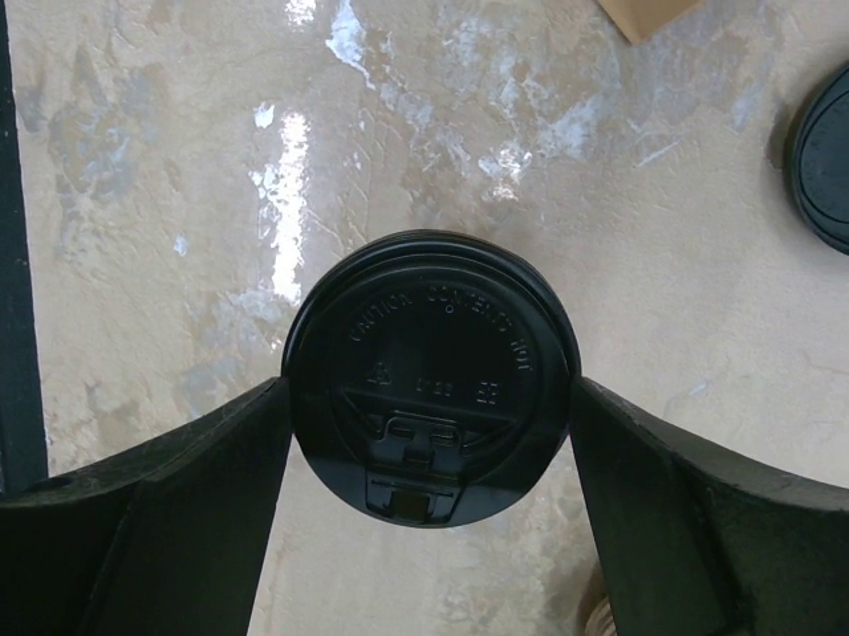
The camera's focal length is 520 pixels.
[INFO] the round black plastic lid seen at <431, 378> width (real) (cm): 8
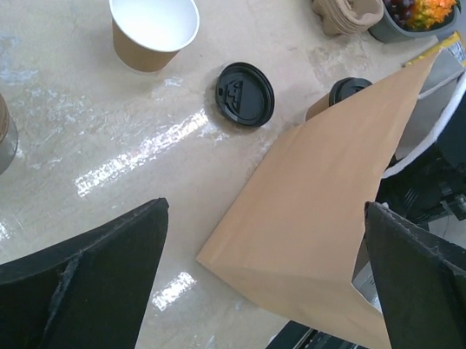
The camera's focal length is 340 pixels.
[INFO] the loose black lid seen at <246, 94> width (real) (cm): 9
